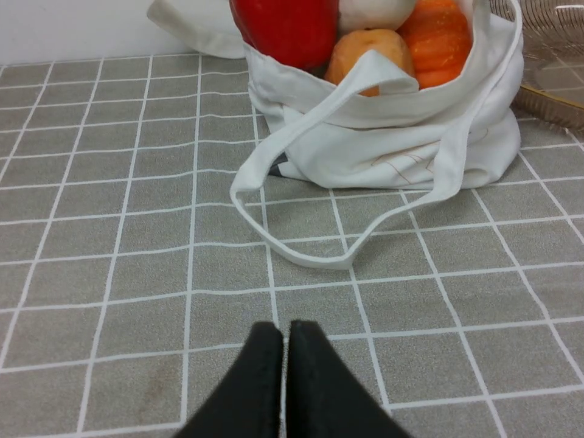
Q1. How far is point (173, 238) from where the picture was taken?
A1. About 34.6 cm

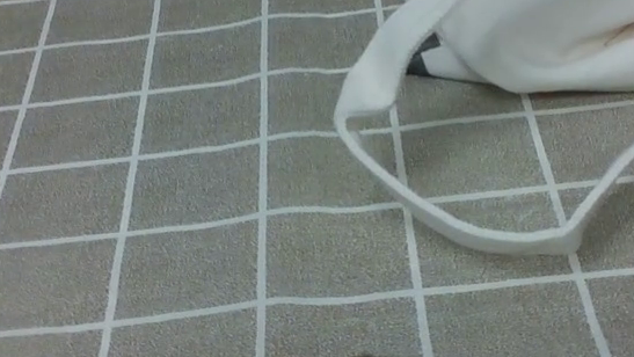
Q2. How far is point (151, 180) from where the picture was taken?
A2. About 36.4 cm

